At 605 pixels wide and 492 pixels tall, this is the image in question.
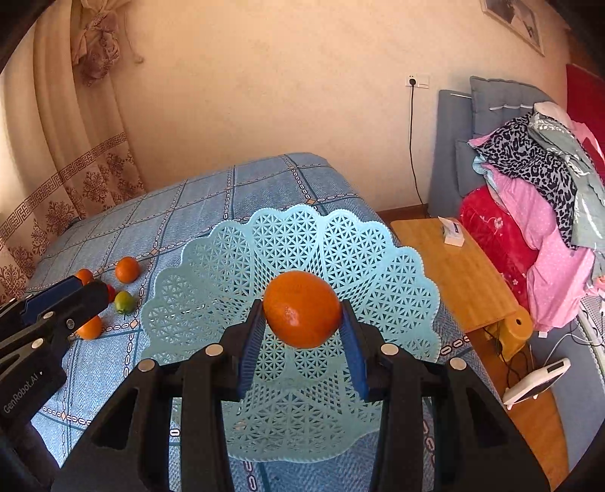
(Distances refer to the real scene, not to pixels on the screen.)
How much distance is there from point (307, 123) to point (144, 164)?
88.2cm

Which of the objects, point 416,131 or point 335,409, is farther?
point 416,131

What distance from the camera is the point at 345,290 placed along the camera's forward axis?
210mm

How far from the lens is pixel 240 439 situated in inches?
3.53

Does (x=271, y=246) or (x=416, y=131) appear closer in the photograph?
(x=271, y=246)

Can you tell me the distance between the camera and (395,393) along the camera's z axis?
55mm

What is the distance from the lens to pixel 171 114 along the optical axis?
33.73 inches

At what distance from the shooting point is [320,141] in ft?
3.594

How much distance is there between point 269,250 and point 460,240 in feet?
3.013

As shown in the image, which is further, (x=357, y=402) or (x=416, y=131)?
(x=416, y=131)

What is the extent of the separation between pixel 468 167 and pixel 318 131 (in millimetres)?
853

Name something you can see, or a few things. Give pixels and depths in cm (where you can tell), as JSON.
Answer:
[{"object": "small white box", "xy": [452, 231], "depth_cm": 83.8}, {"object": "wooden side table", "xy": [454, 265], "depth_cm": 75.6}, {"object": "light blue lattice basket", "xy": [212, 280], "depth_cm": 20.8}, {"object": "curtain", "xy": [76, 170]}]

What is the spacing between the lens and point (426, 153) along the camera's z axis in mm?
1207

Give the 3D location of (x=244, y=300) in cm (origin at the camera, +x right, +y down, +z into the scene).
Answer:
(-5.4, 5.0, 21.5)

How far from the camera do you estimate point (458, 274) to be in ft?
2.365

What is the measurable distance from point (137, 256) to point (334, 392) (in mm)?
342

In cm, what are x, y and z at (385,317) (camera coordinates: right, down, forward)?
(6.8, 5.5, 17.2)

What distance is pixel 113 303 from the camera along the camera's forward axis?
0.774 ft
